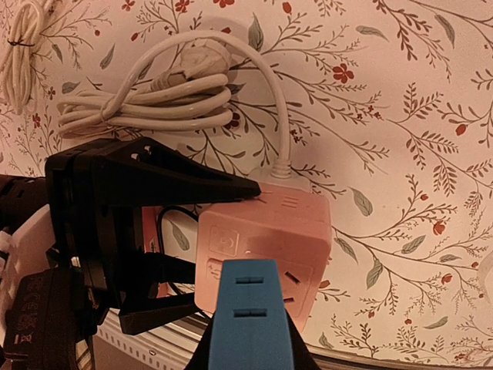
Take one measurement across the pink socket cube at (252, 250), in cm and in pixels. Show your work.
Actual span: about 5.8 cm
Edges: (197, 239), (325, 266)
Span in pixels = sqrt((325 - 197)^2 + (266 - 239)^2) = 131 px
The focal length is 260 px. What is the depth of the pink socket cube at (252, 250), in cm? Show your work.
Depth = focal length * actual span / span in pixels = 260 * 5.8 / 131 = 11.5 cm
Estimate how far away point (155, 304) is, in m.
0.134
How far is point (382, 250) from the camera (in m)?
0.189
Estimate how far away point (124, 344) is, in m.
0.302
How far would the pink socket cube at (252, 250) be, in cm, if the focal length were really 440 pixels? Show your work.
Depth = focal length * actual span / span in pixels = 440 * 5.8 / 131 = 19.5 cm
